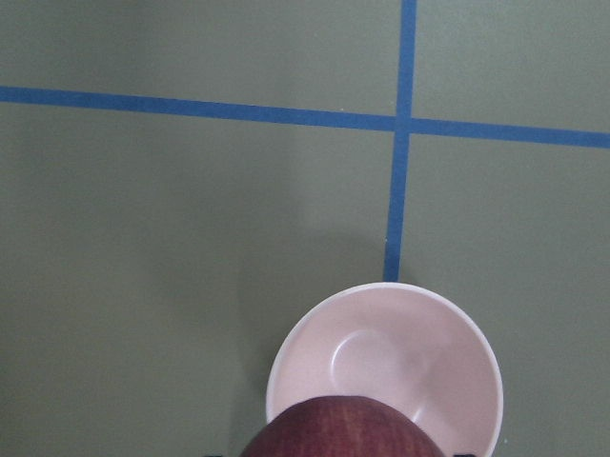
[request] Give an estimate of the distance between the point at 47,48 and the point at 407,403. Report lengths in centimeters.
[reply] 32.0
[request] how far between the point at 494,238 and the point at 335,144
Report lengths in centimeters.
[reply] 12.0
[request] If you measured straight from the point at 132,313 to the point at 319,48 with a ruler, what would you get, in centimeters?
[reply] 20.8
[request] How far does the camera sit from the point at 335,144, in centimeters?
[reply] 28.5
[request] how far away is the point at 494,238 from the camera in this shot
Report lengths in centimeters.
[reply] 28.6
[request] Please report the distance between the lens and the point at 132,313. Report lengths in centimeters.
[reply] 28.0
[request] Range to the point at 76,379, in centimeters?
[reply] 27.8
